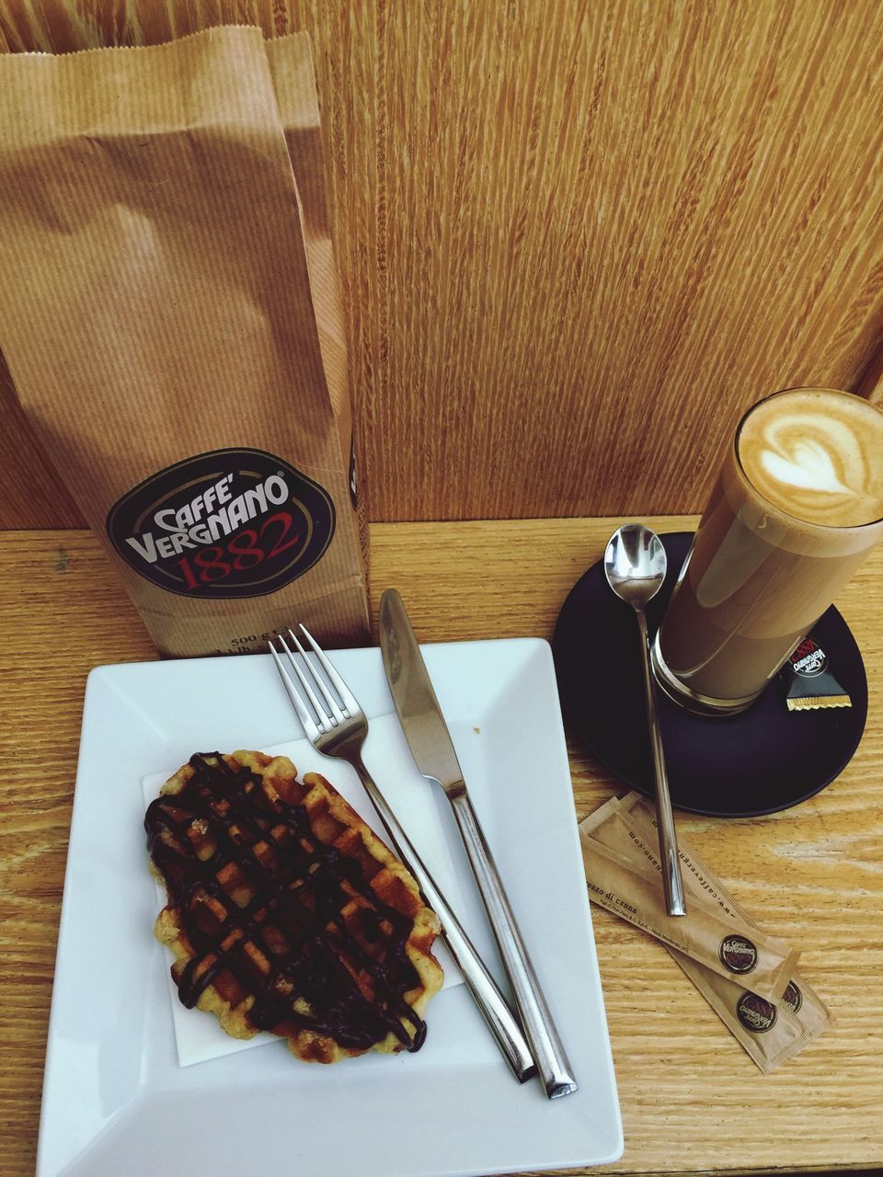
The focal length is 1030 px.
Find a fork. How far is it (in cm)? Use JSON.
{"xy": [345, 745], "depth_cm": 40.0}
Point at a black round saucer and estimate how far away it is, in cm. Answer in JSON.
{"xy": [692, 742], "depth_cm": 41.2}
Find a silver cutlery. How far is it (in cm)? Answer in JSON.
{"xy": [472, 836], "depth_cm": 38.1}
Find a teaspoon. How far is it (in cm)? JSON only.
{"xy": [636, 589], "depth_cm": 44.5}
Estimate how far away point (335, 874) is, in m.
0.368
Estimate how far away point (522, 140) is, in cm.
35.0
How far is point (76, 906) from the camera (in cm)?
35.6
